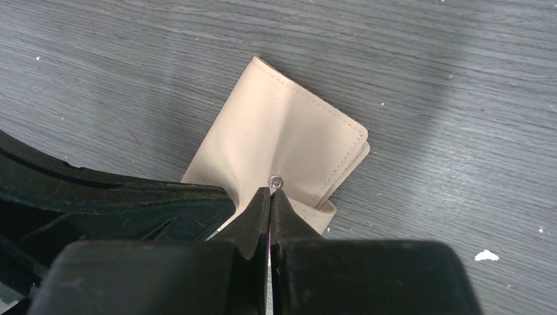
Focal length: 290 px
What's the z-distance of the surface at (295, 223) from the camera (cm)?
9.5
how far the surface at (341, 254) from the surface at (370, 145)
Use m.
0.129
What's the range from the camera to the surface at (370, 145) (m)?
0.153
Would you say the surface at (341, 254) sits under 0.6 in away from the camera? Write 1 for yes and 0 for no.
0
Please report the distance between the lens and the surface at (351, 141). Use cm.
14.6
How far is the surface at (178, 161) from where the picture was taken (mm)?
190
